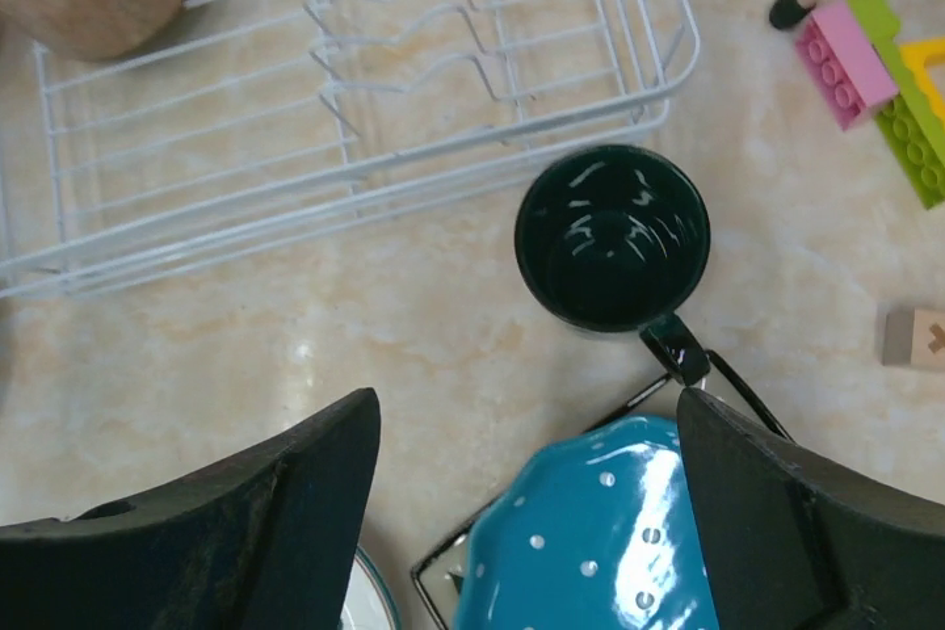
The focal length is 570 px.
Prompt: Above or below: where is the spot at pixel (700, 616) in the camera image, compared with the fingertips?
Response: below

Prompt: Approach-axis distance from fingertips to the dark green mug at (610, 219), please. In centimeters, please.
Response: around 18.0 cm

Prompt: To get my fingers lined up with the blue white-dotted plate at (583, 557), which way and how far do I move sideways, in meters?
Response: right: 0.025 m

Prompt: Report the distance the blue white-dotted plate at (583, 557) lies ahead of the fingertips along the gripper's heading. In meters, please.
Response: around 0.015 m

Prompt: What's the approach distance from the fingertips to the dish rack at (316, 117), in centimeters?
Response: around 26.2 cm

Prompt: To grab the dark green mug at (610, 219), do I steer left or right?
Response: right

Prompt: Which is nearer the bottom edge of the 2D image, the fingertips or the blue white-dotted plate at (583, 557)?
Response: the blue white-dotted plate at (583, 557)

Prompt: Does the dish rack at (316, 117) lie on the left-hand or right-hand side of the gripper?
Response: left

